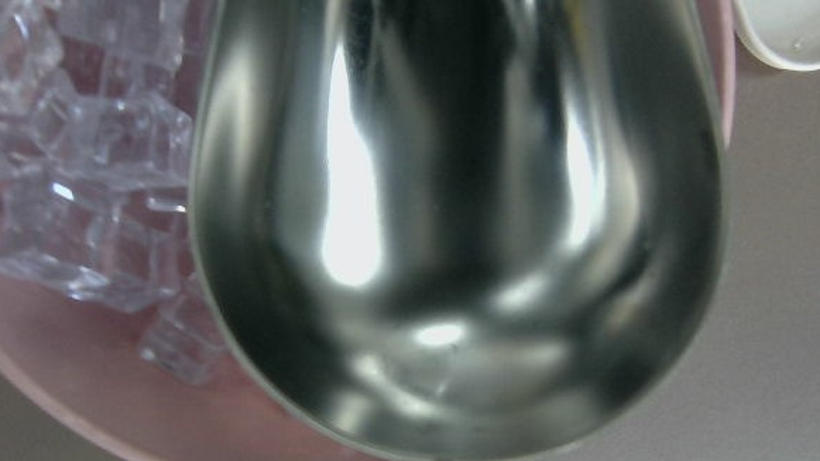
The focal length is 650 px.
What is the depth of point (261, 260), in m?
0.123
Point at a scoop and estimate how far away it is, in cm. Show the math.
Position in the image: (457, 214)
Edges: (209, 293), (709, 293)
Size in pixels = 709 - 209 = 500 px
Real size ~ 9.5 cm
Distance = focal length * real size / size in pixels = 650 * 9.5 / 500 = 12.3 cm
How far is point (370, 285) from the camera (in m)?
0.130
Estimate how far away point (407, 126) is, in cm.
13.6
